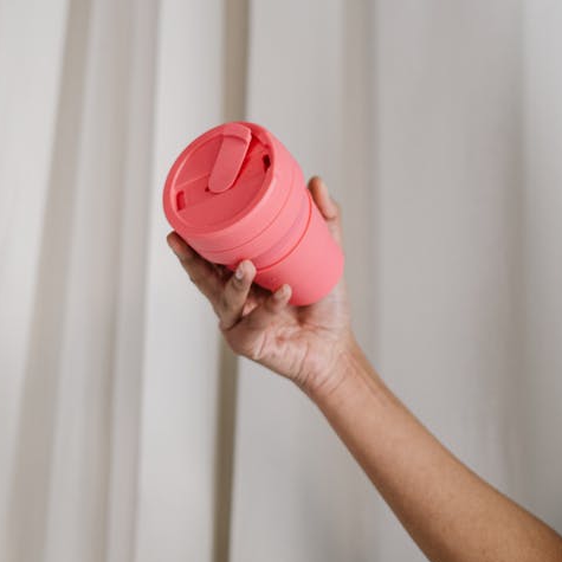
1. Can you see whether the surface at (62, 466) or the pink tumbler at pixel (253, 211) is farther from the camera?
The surface at (62, 466)
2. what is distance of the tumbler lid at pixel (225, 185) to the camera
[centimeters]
91.5 centimeters
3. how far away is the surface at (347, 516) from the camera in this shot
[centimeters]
117.5 centimeters
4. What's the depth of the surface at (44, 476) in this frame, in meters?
1.269 meters
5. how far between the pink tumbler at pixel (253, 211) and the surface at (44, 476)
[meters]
0.500 meters
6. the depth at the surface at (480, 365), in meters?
1.137 meters
